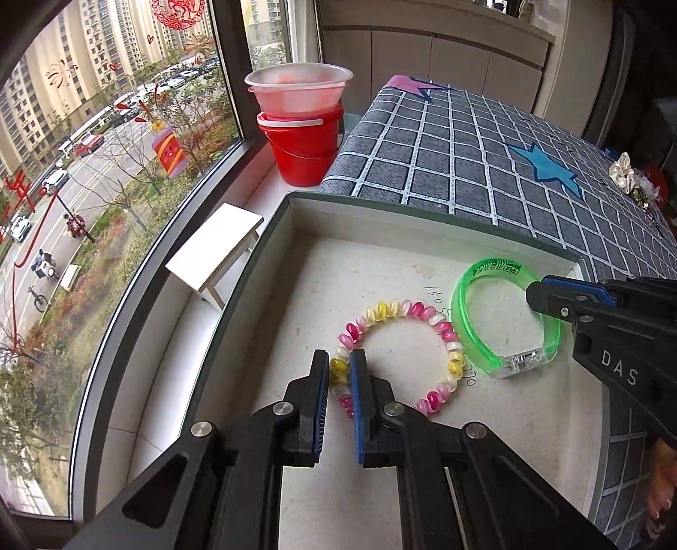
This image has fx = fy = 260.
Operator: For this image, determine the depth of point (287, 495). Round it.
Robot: 9 centimetres.
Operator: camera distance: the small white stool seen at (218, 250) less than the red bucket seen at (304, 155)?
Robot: Yes.
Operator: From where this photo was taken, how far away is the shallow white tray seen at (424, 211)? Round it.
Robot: 15 centimetres.
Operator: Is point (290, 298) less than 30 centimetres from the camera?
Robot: Yes.
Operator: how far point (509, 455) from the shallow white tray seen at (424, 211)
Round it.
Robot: 13 centimetres.
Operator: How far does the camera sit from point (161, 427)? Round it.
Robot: 55 centimetres.
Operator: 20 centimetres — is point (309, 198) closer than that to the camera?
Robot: Yes.
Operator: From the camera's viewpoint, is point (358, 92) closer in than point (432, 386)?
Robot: No.
